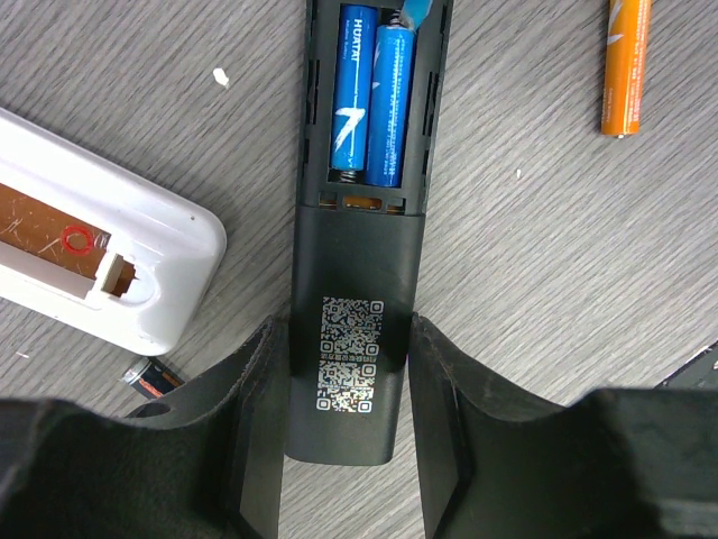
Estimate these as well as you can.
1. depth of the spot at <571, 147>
0.142 meters
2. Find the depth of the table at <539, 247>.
0.152 meters
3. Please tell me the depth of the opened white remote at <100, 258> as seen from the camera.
0.128 meters
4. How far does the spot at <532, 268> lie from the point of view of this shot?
0.154 meters
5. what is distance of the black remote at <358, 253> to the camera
0.131 meters
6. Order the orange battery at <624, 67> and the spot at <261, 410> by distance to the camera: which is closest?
The spot at <261, 410>
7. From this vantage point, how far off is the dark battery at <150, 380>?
0.146 meters
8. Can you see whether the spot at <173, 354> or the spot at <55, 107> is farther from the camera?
The spot at <173, 354>
